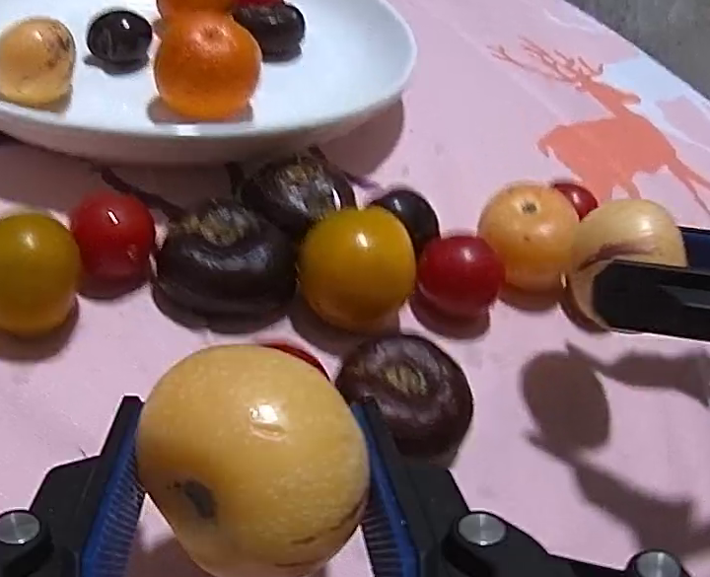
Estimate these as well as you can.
From the camera's point of view, is pixel [560, 27] more than 100 centimeters away? -> no
From the camera's point of view, is pixel [619, 26] more than 240 centimeters away? -> no
From the camera's point of view, is pixel [393, 380] more than 40 centimeters away? -> no
From the camera's point of view, is pixel [574, 446] more than 32 centimeters away? -> no
